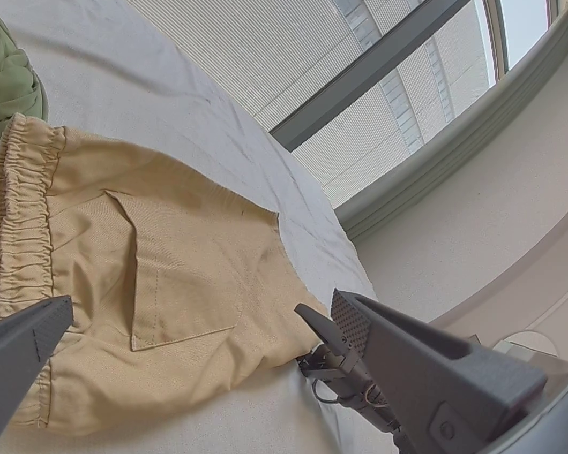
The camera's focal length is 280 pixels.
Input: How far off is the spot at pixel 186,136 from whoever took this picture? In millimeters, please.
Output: 437 millimeters.
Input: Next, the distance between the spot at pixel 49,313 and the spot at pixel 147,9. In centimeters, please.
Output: 119.8 centimeters.
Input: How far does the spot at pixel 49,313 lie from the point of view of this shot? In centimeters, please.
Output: 6.7 centimeters.
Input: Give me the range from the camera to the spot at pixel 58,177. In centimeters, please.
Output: 12.0 centimeters.
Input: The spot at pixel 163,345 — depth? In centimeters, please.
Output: 16.7 centimeters.
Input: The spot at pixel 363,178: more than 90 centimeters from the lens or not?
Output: Yes.
